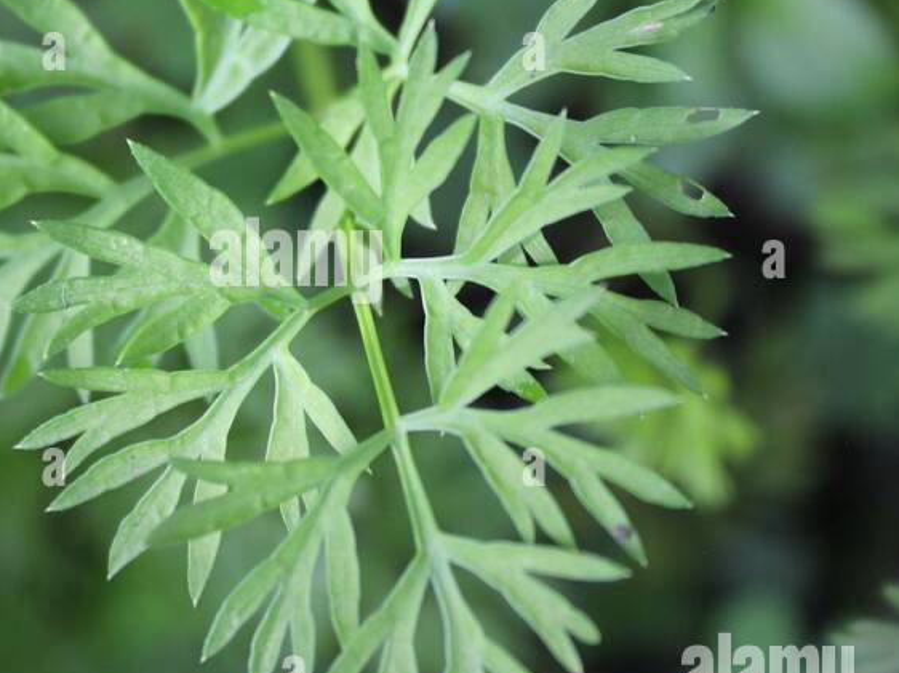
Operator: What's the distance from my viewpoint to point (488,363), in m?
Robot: approx. 0.319 metres
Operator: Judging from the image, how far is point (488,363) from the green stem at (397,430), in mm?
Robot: approx. 20 millimetres
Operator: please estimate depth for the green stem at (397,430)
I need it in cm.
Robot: approx. 33.2 centimetres
